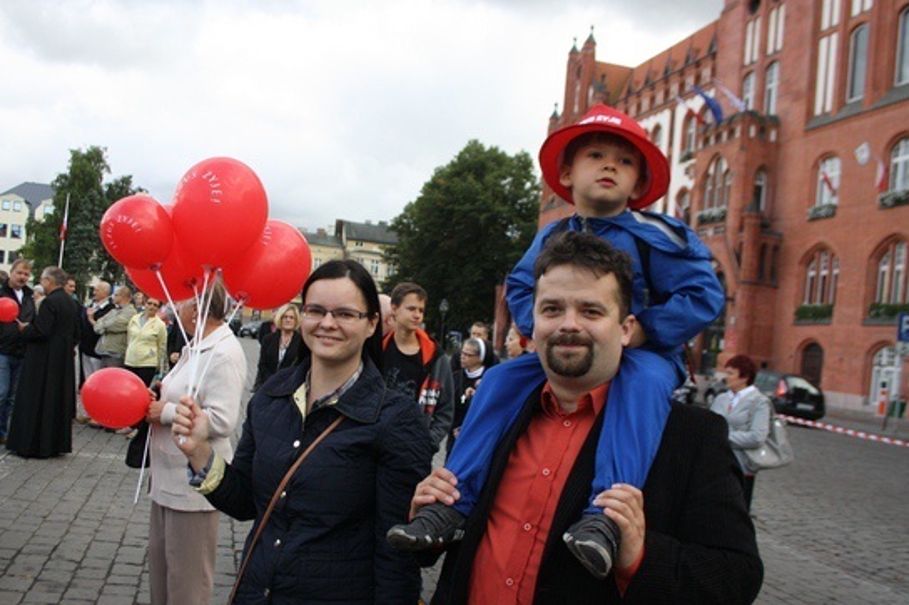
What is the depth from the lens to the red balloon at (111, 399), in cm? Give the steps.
Edge pixels: (80, 399), (152, 399)
True span parallel to the image plane ≈ 35.0 cm
Apparent span = 152 - 80 = 72 px
Focal length ≈ 770 px
Distance from the camera = focal length · true span / apparent span = 770 · 35.0 / 72 = 374.3 cm
